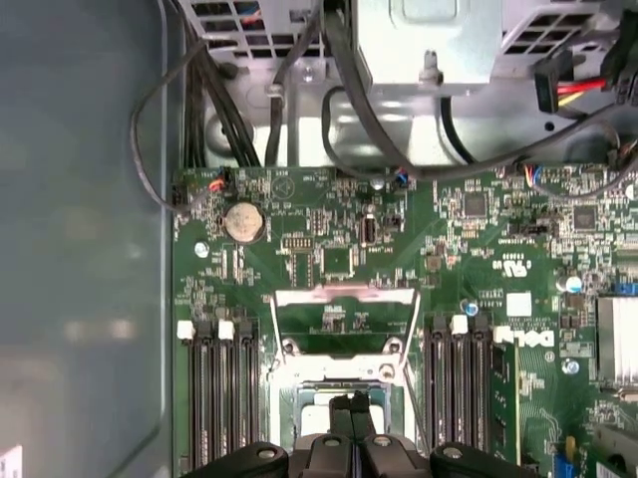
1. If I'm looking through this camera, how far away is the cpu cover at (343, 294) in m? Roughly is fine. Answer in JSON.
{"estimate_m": 0.21}
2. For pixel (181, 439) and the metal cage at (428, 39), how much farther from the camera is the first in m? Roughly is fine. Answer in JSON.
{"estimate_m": 0.08}
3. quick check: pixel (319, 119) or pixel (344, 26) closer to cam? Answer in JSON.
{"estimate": "pixel (344, 26)"}
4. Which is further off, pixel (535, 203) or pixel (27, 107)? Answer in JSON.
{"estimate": "pixel (535, 203)"}
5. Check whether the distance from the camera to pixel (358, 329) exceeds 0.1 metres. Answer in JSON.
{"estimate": true}
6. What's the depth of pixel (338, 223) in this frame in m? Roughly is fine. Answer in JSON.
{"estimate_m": 0.21}
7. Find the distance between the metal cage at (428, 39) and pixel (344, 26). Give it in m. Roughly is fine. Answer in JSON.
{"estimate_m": 0.03}
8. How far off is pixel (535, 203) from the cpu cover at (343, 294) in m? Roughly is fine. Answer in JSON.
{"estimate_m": 0.11}
